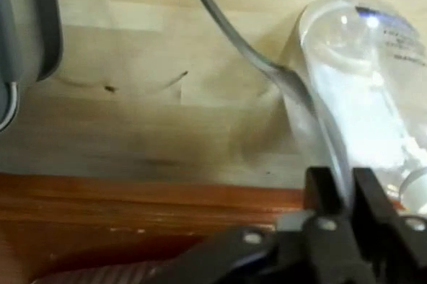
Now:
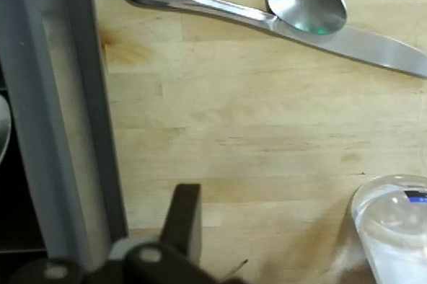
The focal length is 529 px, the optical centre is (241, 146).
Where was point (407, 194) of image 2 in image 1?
[358, 11]
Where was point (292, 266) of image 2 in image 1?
[233, 82]
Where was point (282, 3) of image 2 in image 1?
out of view
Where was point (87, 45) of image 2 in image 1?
out of view
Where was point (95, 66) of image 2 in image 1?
out of view
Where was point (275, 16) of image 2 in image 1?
out of view
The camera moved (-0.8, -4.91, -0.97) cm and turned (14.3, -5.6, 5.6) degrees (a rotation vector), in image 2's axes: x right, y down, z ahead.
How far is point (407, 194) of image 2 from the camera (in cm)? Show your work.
Same point in image 1: (358, 11)
Lens distortion: small
Corrected for the turn = (358, 11) rotated by (-14.3, 5.6, -5.6) degrees = (401, 131)
Parallax in y = 131 - 194 = -63 px
Pixels from centre = 131 - 146 = -15 px
Depth = (focal length · move down - pixels from centre · move ahead) / parallax = (529 · (-4.91) - (-15) · (-0.97)) / (-63) = (-2597.39 - 14.55) / (-63) = -2611.94 / (-63) = 41.5 cm
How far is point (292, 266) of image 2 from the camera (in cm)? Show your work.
Same point in image 1: (233, 82)
Lens distortion: small
Corrected for the turn = (233, 82) rotated by (-14.3, 5.6, -5.6) degrees = (285, 213)
Parallax in y = 213 - 266 = -53 px
Pixels from centre = 213 - 146 = 67 px
Depth = (focal length · move down - pixels from centre · move ahead) / parallax = (529 · (-4.91) - 67 · (-0.97)) / (-53) = (-2597.39 - (-64.99)) / (-53) = -2532.4 / (-53) = 47.8 cm
